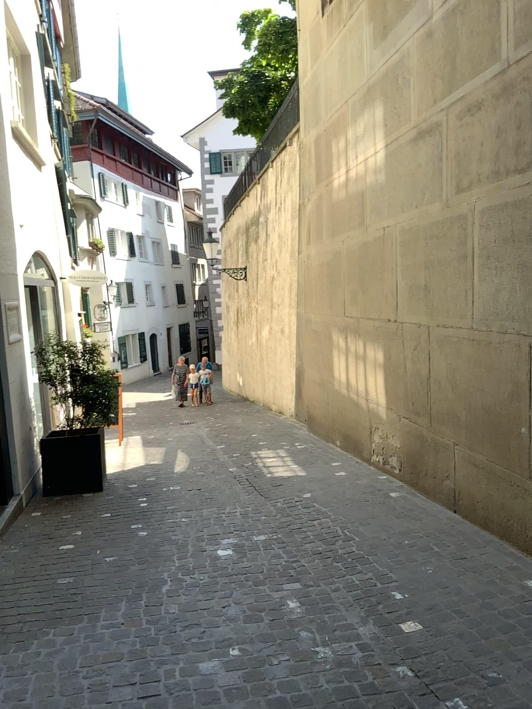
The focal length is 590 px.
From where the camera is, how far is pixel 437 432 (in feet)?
15.9

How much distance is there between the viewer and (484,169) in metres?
3.92

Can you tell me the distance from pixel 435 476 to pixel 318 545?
1303 mm

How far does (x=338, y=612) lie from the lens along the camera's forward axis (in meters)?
3.21

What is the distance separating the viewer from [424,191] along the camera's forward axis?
4836mm

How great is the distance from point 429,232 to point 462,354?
3.52ft

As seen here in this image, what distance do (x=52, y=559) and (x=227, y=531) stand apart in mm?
1279

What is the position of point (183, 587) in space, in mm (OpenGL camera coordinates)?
(-515, -1436, -3617)

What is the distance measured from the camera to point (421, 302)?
16.3 feet

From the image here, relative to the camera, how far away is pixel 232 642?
9.63 ft

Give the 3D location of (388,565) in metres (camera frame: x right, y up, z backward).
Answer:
(0.77, -1.36, -3.78)

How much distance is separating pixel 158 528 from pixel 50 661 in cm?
193

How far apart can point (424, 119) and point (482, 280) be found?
1.60 meters

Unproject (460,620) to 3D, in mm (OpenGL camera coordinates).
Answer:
(981, -1364, -3010)

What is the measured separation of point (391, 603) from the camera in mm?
3260

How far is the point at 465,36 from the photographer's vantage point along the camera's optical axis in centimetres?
412

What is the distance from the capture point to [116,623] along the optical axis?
126 inches
